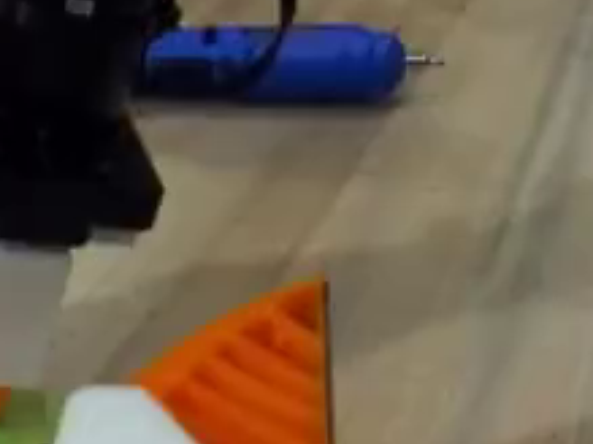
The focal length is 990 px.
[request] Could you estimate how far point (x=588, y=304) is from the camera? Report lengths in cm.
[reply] 45.7 centimeters
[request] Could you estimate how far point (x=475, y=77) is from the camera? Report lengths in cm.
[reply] 65.3 centimeters
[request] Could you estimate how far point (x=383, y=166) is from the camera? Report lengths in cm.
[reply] 55.5 centimeters
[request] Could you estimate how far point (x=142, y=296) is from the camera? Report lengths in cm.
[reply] 45.4 centimeters
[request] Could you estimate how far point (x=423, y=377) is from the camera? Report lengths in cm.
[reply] 41.3 centimeters
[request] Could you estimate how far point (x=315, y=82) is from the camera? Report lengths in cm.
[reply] 59.0 centimeters
